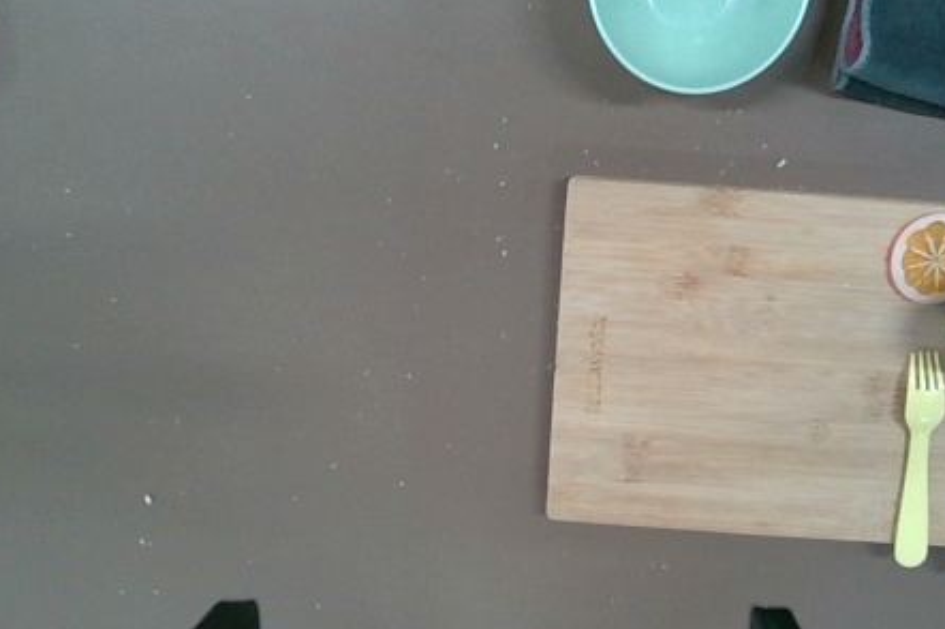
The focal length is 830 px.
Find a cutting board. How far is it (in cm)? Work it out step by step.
Pixel: (736, 354)
Edges: (803, 537), (829, 196)
Apparent size = √((829 − 803)² + (537 − 196)²) = 342 px
True size ≈ 23.7 cm
Depth = focal length × true size / apparent size = 830 × 23.7 / 342 = 57.5 cm
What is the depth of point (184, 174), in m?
0.530
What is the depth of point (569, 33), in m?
0.499
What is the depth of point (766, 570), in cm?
60.3
